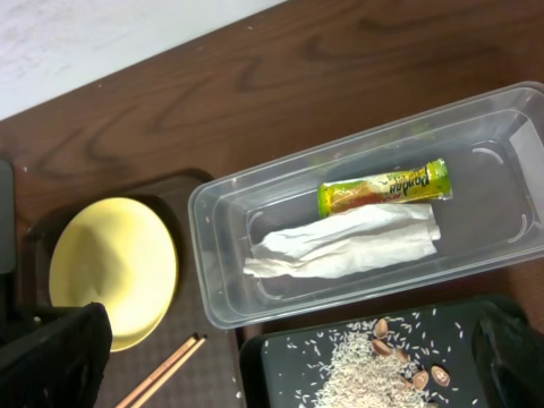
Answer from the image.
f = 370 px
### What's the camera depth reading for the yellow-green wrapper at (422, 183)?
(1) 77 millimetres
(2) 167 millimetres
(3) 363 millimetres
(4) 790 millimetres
(3)

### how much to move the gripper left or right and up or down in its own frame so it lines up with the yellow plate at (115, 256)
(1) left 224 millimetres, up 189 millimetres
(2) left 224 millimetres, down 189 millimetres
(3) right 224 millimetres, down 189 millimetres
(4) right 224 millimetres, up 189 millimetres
(2)

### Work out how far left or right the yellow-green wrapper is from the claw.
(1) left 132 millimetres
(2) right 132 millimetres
(2)

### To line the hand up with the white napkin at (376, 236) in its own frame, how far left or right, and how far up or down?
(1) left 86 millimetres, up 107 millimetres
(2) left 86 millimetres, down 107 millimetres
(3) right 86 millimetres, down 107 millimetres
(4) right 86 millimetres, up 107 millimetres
(3)

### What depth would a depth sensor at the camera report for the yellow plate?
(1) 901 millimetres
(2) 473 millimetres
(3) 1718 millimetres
(2)

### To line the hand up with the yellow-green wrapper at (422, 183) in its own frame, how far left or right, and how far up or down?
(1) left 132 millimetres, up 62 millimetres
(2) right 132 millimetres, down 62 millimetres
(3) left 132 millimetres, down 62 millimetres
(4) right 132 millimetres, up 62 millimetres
(2)

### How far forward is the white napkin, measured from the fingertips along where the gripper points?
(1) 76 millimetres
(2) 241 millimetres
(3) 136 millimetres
(2)

